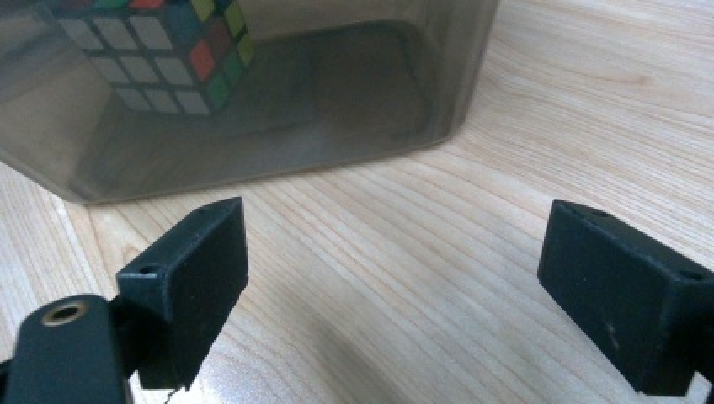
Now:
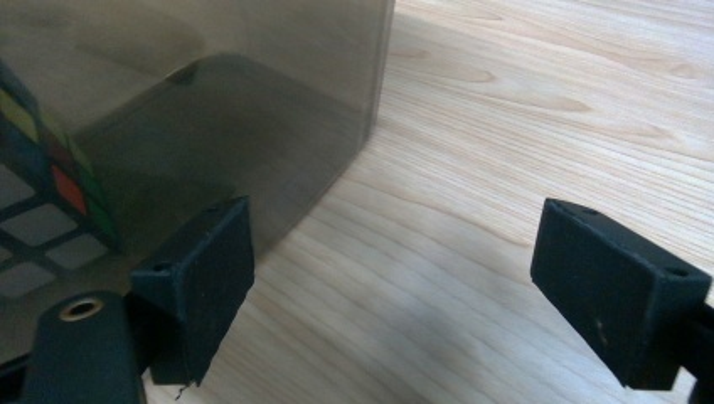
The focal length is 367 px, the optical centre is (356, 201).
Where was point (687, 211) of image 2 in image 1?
out of view
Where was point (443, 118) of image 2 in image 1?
[687, 164]
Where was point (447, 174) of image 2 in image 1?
[708, 240]
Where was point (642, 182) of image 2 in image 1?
out of view
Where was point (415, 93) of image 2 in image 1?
[639, 128]
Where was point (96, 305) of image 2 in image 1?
on the gripper
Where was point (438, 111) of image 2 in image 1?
[677, 155]
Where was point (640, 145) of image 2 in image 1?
out of view
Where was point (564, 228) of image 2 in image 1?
on the gripper
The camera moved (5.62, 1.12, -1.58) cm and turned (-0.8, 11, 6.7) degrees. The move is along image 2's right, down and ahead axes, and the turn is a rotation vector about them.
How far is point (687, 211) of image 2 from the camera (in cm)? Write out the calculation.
Same point in image 1: out of view, so can't triangulate
Depth ≈ 15.0 cm
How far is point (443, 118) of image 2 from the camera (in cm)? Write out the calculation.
Same point in image 1: (687, 164)
Lens distortion: small
Corrected for the turn = (687, 164) rotated by (0.8, -11, -6.7) degrees = (572, 134)
Parallax in x = 572 − 443 = 129 px
Pixels from centre = 572 − 356 = 216 px
Depth = (focal length × move right − pixels from centre × move ahead) ÷ parallax = (367 × 5.62 − 216 × (-1.58)) ÷ 129 = (2062.54 − (-341.28)) ÷ 129 = 2403.82 ÷ 129 = 18.6 cm
